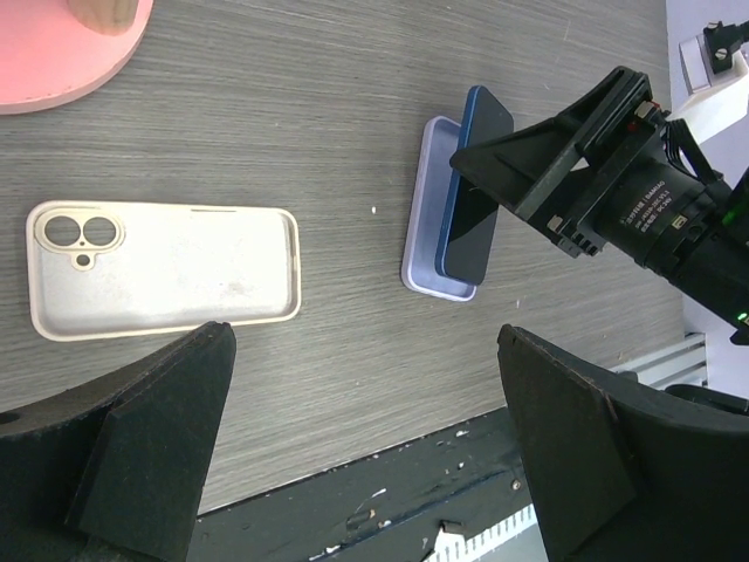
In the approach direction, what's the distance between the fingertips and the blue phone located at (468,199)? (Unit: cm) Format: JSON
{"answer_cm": 19.4}

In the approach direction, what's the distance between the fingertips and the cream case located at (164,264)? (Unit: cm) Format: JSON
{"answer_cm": 10.5}

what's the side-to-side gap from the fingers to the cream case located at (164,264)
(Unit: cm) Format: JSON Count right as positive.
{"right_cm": -12.3}

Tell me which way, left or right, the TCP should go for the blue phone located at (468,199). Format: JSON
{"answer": "right"}

